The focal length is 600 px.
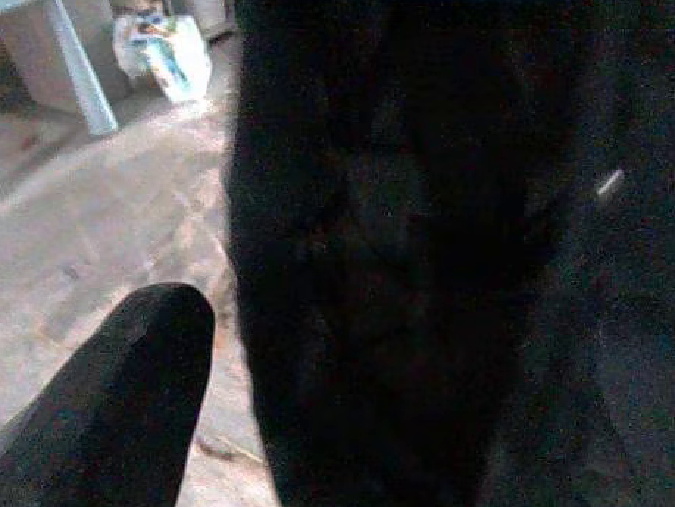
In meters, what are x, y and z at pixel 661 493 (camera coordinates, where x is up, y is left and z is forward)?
(-0.032, -0.044, 0.077)

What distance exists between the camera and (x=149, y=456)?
75mm

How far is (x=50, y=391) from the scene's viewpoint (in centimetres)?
6.9

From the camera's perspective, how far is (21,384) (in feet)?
3.475

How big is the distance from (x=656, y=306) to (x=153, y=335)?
7.3cm

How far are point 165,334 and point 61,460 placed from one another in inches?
1.03

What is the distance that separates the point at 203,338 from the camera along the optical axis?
0.099 meters

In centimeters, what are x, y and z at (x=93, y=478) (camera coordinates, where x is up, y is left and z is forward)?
(-2.3, 2.5, 6.2)

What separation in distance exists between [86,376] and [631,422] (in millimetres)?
75

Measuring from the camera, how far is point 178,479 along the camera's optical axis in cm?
8.8

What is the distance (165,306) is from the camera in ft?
0.291

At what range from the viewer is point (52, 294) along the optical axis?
122.9cm

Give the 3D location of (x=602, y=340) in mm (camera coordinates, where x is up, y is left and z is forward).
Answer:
(-14, -43, 94)

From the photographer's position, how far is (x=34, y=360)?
109.7cm

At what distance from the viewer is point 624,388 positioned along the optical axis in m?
0.088
